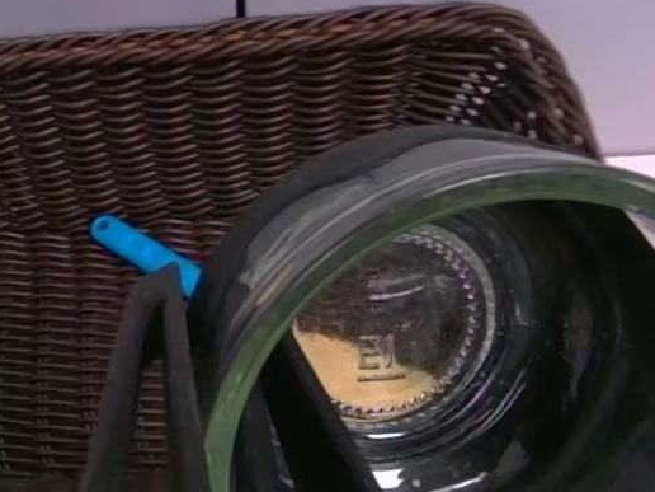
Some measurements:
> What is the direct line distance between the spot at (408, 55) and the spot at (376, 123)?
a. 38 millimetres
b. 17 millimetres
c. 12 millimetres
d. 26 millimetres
a.
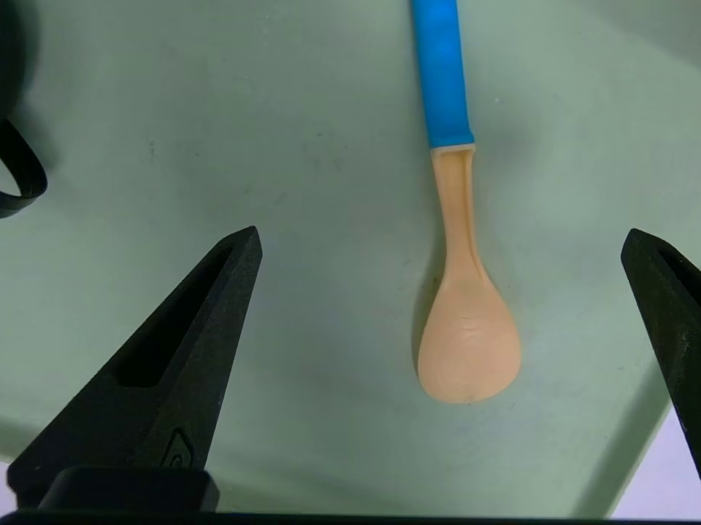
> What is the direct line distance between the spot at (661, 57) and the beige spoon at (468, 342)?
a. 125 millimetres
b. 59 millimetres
a.
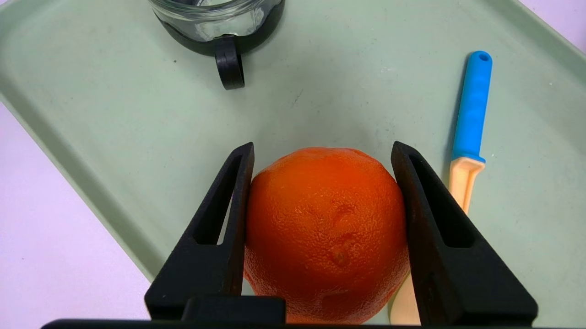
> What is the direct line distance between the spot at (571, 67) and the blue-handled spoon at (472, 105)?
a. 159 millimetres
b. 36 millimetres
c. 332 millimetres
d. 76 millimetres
d.
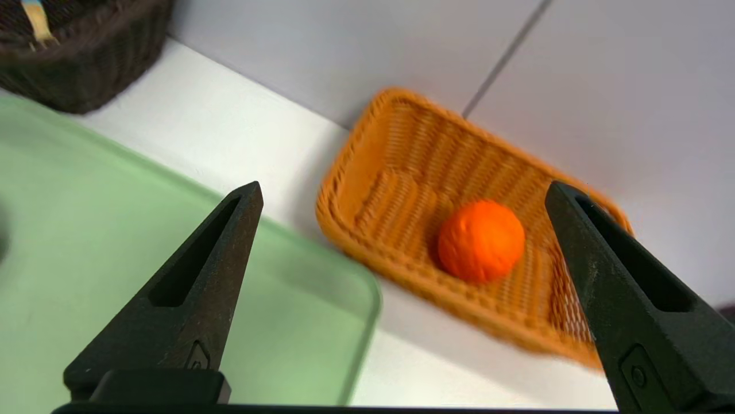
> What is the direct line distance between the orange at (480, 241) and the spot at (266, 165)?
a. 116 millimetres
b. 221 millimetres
b.
